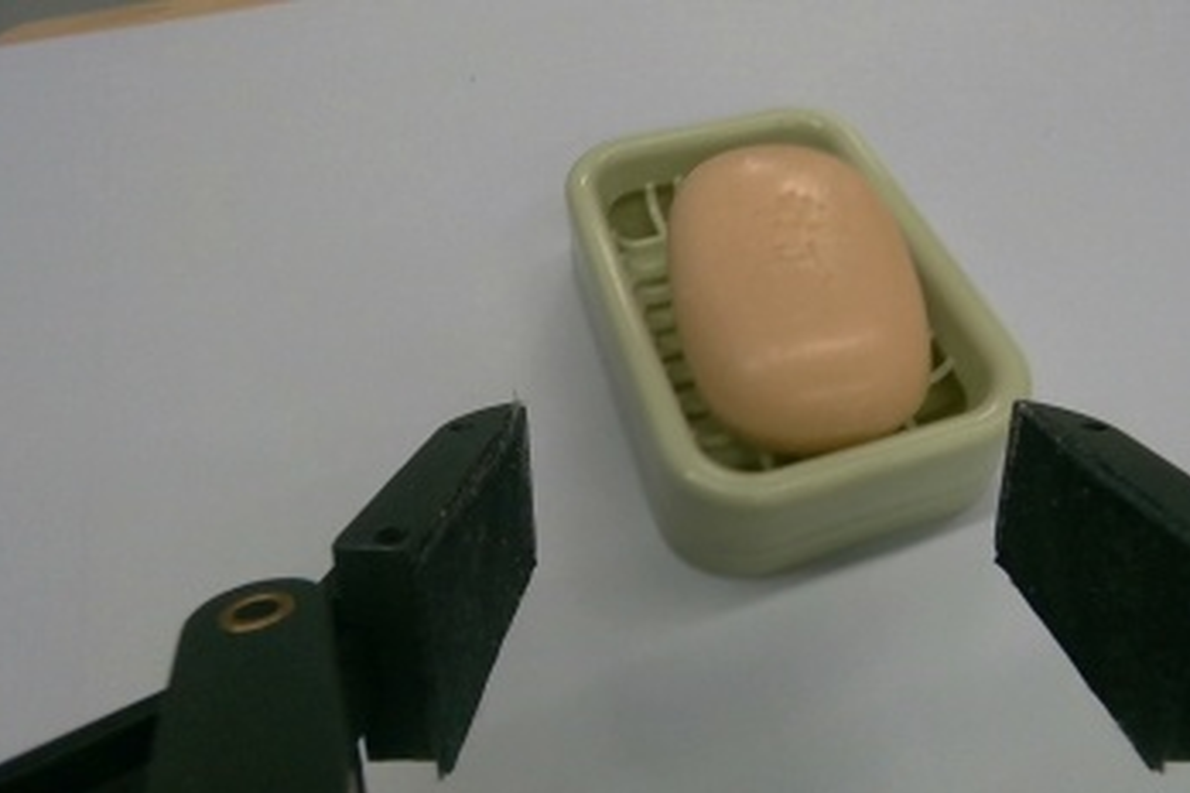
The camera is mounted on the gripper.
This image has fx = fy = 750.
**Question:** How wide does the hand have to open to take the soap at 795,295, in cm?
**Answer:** Something like 5.4 cm.

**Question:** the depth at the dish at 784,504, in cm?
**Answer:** The dish at 784,504 sits about 14.7 cm away.

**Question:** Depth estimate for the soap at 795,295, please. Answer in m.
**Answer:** That's 0.158 m.

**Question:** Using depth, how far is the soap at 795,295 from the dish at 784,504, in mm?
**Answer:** Close to 44 mm.

